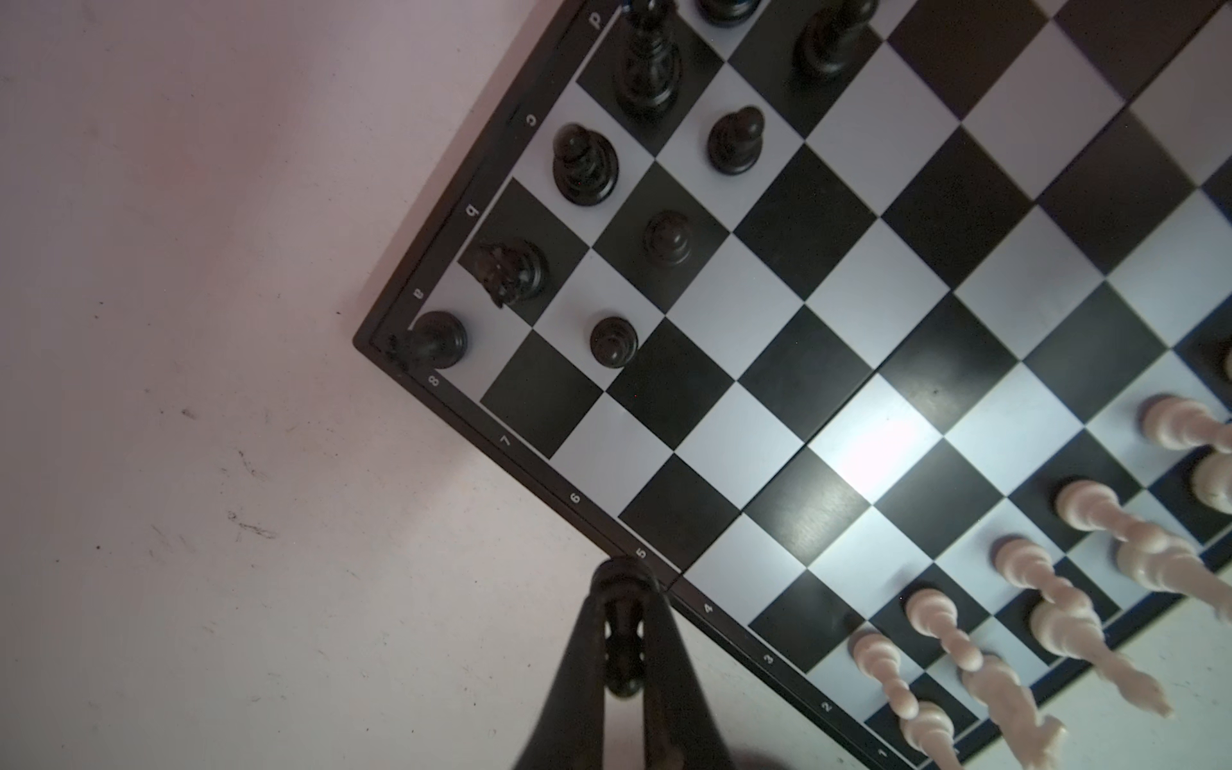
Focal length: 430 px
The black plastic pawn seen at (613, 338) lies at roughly 14 cm from the camera.
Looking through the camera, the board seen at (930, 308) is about 14 cm away.
